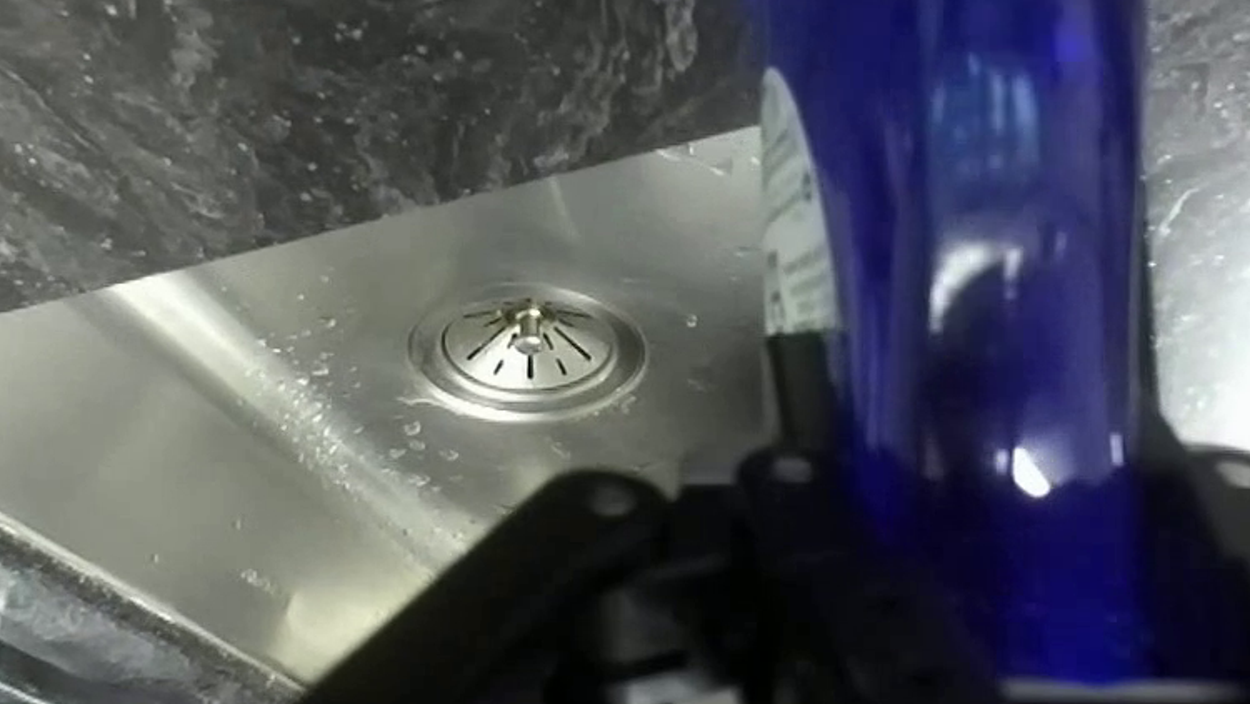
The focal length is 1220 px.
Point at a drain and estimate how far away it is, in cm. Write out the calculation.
Pixel: (525, 351)
Edge pixels: (412, 352), (642, 352)
Size in pixels = 642 - 412 = 230 px
Physical size: about 11.1 cm
Depth = focal length * physical size / size in pixels = 1220 * 11.1 / 230 = 58.9 cm
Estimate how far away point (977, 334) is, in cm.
12.3
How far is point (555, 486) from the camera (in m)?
0.122
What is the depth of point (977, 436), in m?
0.124
